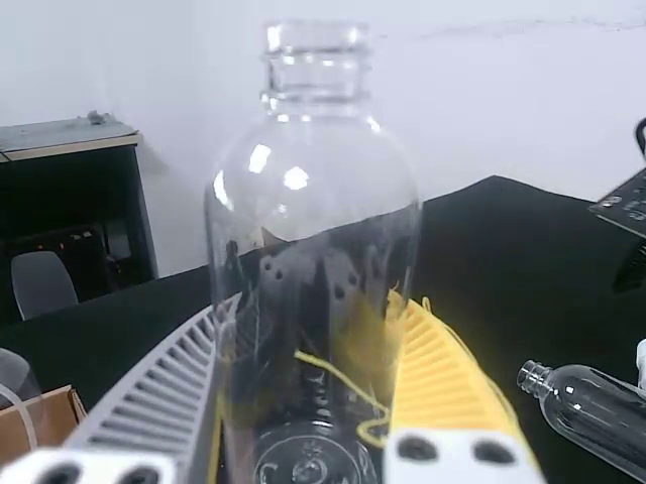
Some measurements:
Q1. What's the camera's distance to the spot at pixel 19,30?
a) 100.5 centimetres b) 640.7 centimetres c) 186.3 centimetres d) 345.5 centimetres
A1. a

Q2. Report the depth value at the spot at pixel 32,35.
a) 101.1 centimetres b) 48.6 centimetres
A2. a

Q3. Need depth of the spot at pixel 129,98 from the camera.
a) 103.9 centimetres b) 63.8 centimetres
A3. a

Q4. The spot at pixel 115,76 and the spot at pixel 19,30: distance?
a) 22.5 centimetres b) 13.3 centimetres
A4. a

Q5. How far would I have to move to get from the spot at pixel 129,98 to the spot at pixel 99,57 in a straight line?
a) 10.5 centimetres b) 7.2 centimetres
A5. a

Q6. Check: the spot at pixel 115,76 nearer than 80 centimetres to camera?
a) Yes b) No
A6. b

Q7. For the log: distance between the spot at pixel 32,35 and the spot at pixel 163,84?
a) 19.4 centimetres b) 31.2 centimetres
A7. b

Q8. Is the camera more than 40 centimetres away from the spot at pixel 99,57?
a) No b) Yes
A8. b

